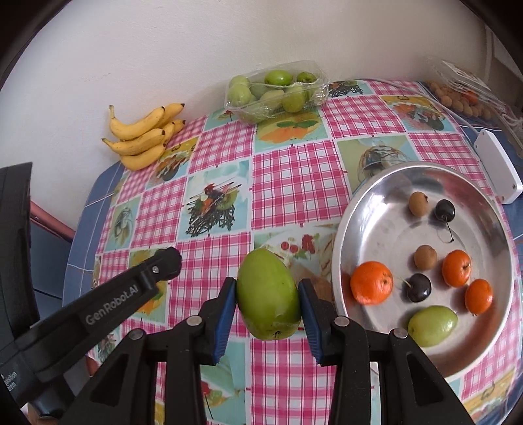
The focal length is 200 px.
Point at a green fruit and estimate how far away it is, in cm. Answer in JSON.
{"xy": [267, 297], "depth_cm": 10.2}
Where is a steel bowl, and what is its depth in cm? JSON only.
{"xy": [378, 228], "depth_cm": 19.3}
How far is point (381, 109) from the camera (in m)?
0.256
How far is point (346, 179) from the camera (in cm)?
23.0
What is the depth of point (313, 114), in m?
0.300
